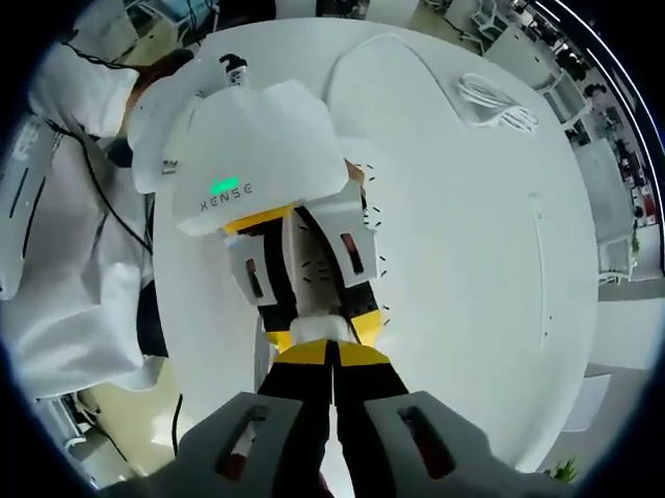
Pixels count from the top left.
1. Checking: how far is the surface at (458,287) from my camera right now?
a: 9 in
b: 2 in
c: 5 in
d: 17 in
a: 9 in
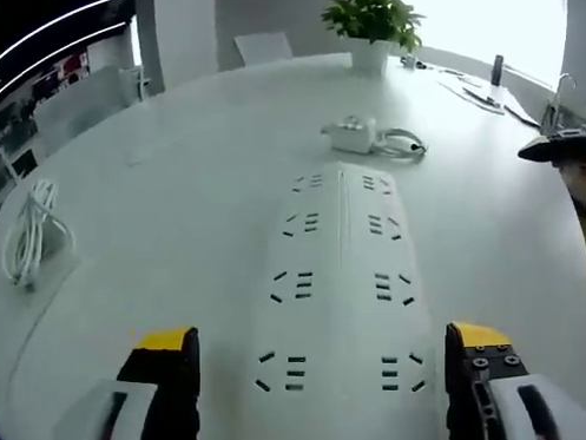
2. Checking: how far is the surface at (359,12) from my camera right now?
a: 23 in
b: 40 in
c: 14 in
a: 23 in
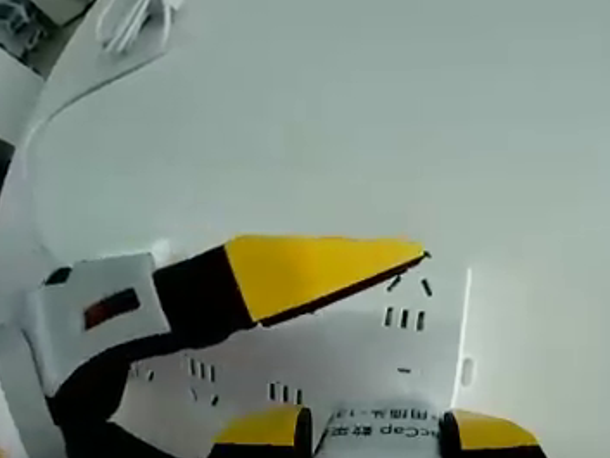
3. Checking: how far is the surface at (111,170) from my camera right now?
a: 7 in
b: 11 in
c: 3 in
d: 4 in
b: 11 in
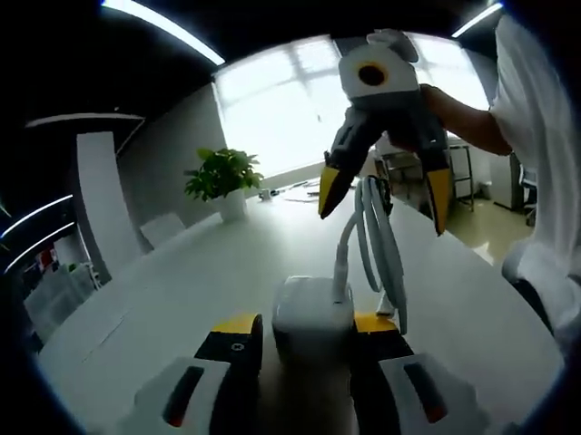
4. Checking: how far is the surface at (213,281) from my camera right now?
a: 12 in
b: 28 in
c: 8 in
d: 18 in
a: 12 in
